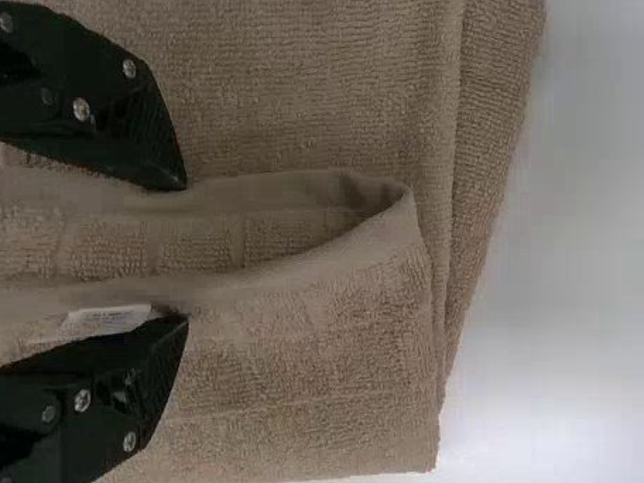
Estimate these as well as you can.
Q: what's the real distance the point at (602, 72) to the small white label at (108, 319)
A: approx 23.4cm
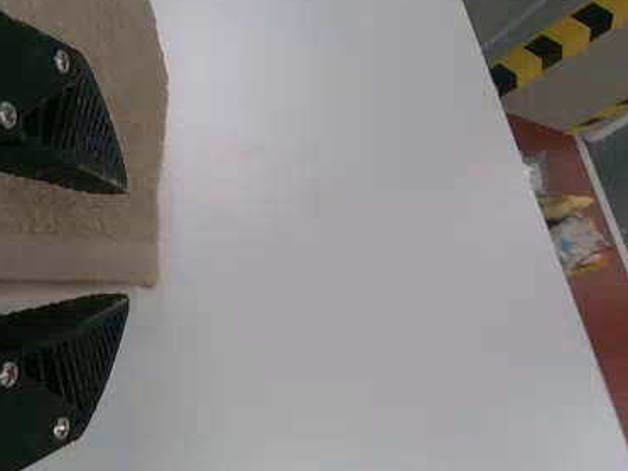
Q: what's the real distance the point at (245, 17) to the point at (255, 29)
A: approx 0.9cm
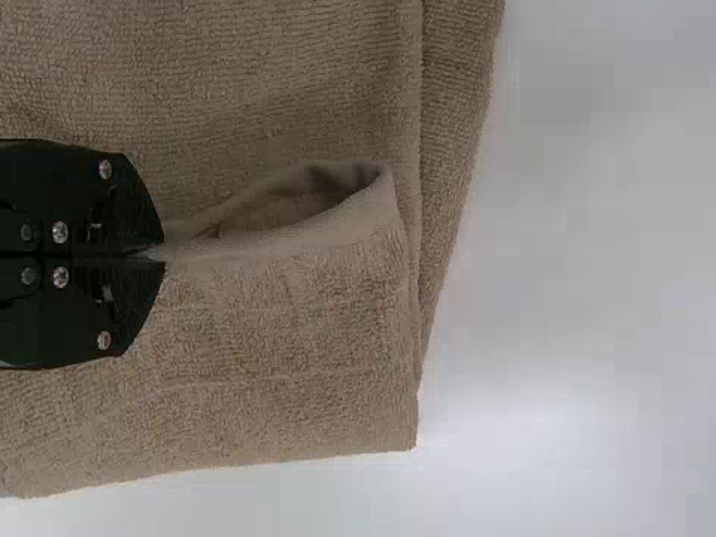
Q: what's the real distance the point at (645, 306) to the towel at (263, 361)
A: approx 21.5cm
